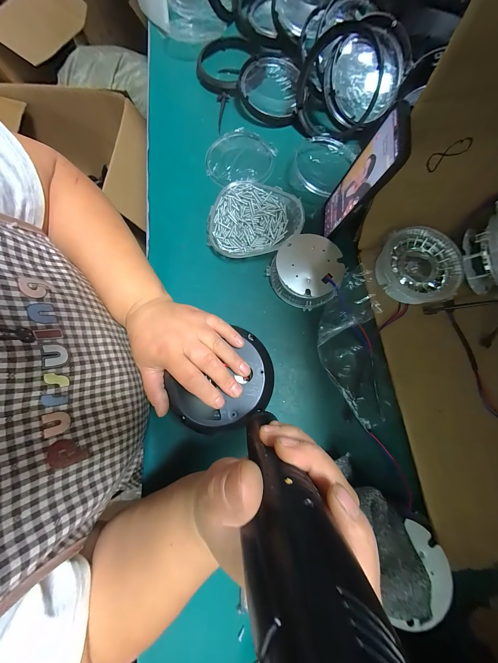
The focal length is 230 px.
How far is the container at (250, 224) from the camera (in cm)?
37.7
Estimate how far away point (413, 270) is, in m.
0.330
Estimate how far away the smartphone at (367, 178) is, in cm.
31.2
